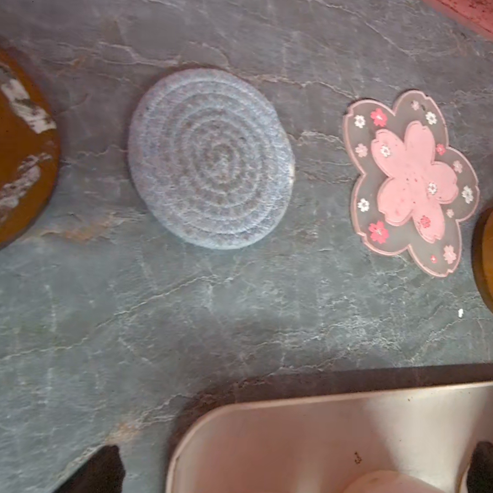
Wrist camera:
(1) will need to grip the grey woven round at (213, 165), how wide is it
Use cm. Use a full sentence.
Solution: The span of the grey woven round at (213, 165) from edge to edge is 10.2 cm.
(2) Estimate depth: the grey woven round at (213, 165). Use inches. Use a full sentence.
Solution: From the viewpoint of this photo, the grey woven round at (213, 165) is 9.0 in away.
